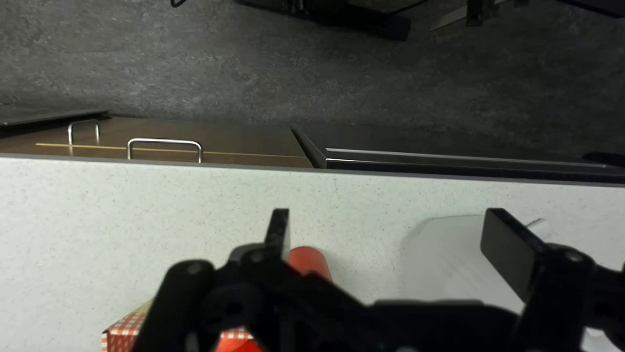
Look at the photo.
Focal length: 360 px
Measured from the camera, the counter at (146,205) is 46 centimetres away.
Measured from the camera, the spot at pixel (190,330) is 9 centimetres away.
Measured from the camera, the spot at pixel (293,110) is 136 centimetres away.
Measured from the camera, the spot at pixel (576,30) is 145 centimetres away.
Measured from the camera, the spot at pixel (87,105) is 129 centimetres away.
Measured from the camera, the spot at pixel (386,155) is 61 centimetres away.
